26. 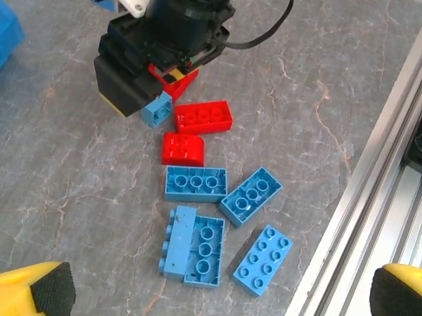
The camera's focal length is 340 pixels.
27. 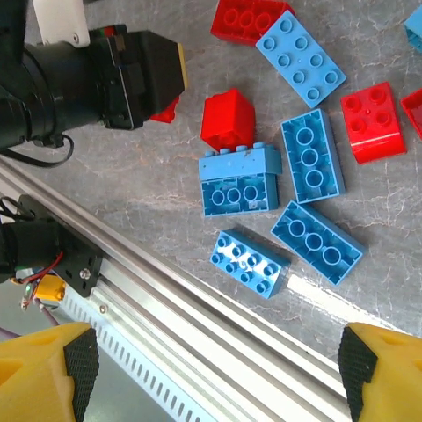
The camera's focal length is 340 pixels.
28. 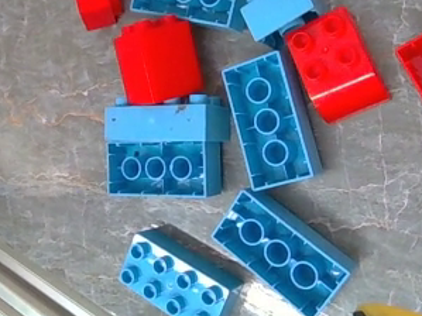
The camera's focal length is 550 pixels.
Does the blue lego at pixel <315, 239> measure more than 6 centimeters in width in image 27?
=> no
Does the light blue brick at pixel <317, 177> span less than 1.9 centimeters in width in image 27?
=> no
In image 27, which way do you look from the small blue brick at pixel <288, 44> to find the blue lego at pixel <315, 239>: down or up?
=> down
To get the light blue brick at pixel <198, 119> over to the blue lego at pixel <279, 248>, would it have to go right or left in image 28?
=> right
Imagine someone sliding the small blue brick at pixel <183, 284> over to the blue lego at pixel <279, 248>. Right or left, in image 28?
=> right
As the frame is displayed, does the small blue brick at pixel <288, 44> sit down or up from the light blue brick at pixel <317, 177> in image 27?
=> up
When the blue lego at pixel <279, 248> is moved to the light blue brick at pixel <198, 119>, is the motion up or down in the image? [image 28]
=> up
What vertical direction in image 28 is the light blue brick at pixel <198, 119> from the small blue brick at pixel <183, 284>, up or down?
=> up
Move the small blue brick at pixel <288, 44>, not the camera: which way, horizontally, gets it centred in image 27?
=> left
